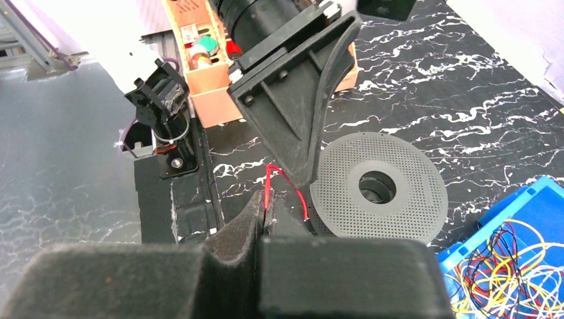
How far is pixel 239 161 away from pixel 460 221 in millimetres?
383

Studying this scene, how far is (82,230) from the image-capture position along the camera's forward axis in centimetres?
46.0

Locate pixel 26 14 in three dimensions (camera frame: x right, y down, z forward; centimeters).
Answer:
(-52.1, -30.2, 58.3)

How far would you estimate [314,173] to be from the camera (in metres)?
0.212

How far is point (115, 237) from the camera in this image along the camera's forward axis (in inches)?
17.81

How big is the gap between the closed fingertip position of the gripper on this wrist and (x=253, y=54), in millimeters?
108

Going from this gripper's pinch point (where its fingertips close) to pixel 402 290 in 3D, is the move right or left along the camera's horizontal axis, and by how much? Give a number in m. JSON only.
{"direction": "right", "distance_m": 0.020}

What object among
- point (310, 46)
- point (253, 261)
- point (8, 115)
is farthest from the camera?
point (8, 115)

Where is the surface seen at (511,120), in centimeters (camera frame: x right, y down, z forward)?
(45.7, -8.4, 56.8)

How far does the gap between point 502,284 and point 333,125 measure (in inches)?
14.19

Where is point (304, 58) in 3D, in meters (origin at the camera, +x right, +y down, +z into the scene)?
(0.015, -0.072, 0.198)

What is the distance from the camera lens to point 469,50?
679 mm

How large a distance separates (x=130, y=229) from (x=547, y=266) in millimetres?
596

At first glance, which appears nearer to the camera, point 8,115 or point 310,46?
point 310,46

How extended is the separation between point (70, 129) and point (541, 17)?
995 mm

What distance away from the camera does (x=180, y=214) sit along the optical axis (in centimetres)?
47.3

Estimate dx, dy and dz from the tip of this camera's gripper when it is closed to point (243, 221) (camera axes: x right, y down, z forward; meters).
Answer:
(-0.005, 0.002, -0.052)

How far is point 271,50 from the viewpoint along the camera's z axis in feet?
0.654

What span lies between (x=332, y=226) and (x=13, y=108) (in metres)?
0.695

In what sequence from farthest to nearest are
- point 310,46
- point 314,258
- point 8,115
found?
1. point 8,115
2. point 310,46
3. point 314,258

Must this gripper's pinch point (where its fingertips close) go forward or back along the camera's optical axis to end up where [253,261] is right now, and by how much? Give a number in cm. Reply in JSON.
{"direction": "back", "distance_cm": 7.8}

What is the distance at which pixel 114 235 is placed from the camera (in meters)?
0.454

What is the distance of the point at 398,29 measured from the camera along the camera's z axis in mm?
723

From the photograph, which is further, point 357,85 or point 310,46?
point 357,85

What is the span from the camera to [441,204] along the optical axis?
1.327 feet

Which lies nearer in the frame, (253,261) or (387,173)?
(253,261)

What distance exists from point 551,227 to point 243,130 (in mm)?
497
